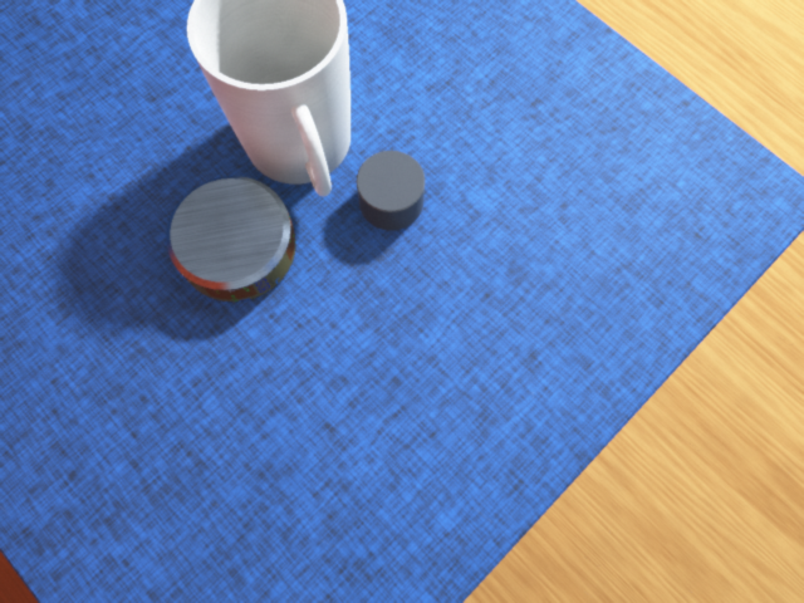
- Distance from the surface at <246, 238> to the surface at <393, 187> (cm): 11 cm
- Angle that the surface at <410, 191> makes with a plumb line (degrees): 90 degrees
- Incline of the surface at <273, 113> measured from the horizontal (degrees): 88 degrees
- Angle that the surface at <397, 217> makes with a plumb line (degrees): 0 degrees
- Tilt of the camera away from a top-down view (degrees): 18 degrees
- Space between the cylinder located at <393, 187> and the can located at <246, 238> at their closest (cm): 5 cm
